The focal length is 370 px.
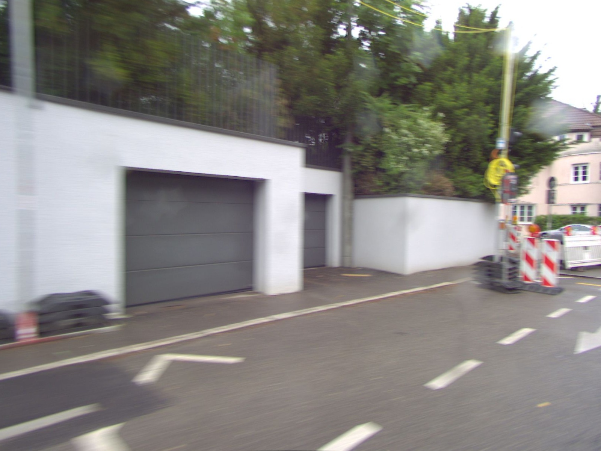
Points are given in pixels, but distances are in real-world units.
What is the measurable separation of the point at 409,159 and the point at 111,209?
25.6ft

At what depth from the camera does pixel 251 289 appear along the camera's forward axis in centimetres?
709

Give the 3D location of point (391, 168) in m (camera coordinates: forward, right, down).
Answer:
(10.19, 2.49, -1.50)

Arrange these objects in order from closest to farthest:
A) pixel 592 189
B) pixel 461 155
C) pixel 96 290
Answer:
pixel 96 290, pixel 461 155, pixel 592 189

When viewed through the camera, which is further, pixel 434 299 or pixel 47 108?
pixel 434 299

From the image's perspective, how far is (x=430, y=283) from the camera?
28.0 ft

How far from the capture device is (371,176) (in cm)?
1083

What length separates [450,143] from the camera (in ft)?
37.9

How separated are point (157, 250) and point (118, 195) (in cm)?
106

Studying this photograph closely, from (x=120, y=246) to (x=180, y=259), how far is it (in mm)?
1018

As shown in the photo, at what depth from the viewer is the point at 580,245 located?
488 inches

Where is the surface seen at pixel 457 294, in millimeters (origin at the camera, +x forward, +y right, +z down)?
(7594, 3201, 1357)

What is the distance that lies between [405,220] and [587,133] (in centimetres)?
3192

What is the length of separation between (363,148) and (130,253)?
7202mm

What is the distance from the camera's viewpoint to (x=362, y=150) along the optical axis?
1067cm

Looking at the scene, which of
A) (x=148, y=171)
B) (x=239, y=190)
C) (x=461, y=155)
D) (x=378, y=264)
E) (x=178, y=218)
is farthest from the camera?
(x=461, y=155)

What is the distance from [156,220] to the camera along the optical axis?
592cm

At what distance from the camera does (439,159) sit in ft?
37.7

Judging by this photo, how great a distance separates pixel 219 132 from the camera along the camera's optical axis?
621 centimetres

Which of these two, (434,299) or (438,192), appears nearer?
(434,299)

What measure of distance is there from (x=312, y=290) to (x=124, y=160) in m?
4.13

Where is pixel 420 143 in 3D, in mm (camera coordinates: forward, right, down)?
(10340, 3336, -2188)

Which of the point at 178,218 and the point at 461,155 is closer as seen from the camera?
the point at 178,218
